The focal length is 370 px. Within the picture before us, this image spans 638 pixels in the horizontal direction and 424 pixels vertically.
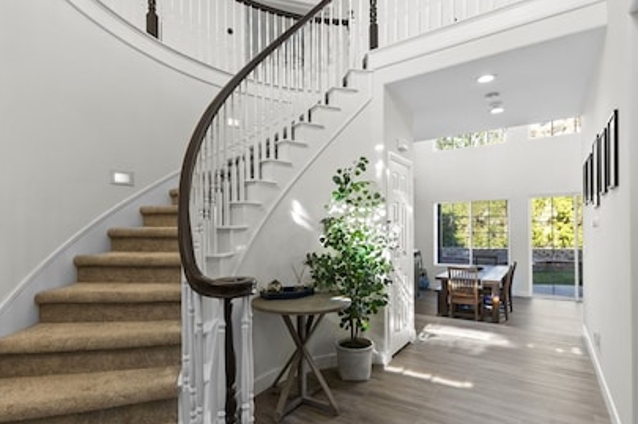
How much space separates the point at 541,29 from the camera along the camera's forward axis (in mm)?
2917

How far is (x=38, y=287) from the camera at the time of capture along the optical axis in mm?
2164

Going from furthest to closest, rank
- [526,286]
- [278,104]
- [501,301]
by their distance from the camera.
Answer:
[526,286] → [501,301] → [278,104]

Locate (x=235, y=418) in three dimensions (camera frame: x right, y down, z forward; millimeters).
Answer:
(-335, 820, 1385)

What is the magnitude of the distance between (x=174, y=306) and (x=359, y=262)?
1.53 meters

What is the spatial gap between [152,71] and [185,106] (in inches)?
17.9

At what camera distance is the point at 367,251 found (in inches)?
123

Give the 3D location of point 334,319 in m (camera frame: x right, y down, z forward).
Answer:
(0.14, 1.08, 3.59)

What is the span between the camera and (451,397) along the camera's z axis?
282 cm

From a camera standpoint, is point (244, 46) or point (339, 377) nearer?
point (339, 377)

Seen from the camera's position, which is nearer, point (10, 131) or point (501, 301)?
point (10, 131)

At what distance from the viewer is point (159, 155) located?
3.55m

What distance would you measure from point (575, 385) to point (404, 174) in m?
2.51

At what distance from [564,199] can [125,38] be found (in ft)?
26.5

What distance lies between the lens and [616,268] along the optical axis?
243 cm

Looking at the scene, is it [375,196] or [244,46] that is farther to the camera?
[244,46]

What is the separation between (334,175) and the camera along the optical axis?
3555 mm

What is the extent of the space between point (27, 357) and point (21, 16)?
1944mm

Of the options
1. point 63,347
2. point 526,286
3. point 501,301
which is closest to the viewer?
point 63,347

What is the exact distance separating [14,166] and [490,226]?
27.3 ft

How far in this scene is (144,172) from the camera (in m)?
3.37

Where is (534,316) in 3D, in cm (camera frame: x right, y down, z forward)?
(329, 162, 568)

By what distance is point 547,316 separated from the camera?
18.6ft
